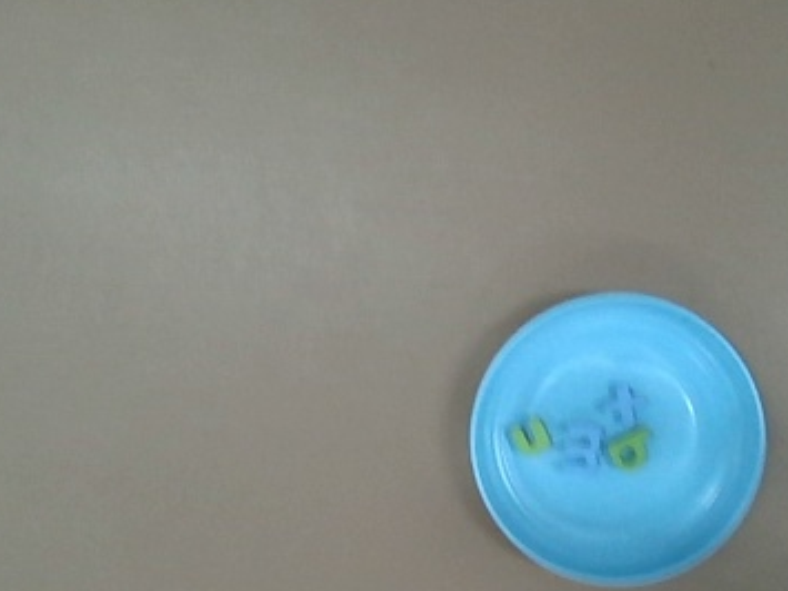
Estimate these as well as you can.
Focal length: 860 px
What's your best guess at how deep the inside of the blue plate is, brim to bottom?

2 cm

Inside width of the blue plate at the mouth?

19 cm

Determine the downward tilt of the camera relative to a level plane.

84°

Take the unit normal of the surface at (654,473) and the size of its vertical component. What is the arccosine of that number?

0°

